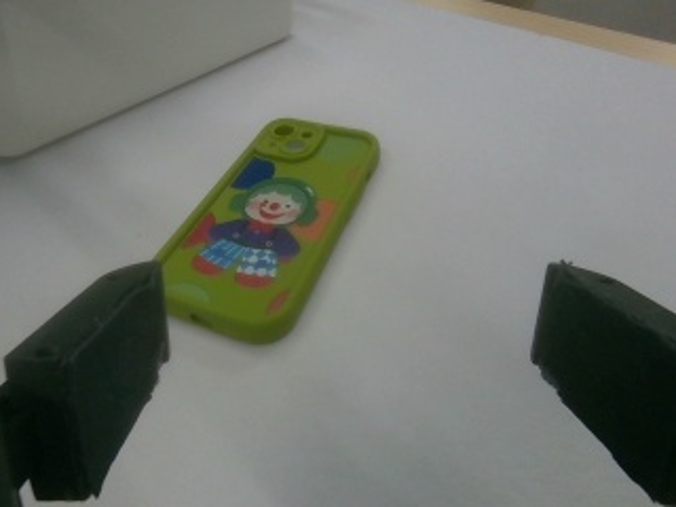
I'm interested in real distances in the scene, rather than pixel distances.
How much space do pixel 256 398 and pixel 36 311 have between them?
119 millimetres

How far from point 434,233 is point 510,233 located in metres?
0.038

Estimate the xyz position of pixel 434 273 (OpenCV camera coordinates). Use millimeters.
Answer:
(45, 10, 223)

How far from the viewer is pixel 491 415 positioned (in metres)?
0.177

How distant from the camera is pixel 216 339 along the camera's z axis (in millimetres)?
199

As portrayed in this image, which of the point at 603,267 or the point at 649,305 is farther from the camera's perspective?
the point at 603,267

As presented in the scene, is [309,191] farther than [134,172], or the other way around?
[134,172]

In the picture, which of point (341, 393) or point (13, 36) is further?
point (13, 36)

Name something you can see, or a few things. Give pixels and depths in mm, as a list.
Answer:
- tray (94, 53): 287 mm
- phone (269, 227): 231 mm

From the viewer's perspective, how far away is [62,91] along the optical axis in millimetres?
286

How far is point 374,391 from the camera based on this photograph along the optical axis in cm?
18.3

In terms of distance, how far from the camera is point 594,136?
29.6 centimetres

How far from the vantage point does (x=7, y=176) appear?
0.280 metres

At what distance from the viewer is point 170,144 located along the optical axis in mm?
299

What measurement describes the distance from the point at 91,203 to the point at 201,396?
148 mm

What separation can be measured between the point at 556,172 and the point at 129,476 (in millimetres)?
263

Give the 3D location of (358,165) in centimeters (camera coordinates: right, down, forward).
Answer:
(1.1, -5.0, 26.3)

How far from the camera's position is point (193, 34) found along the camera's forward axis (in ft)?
1.084
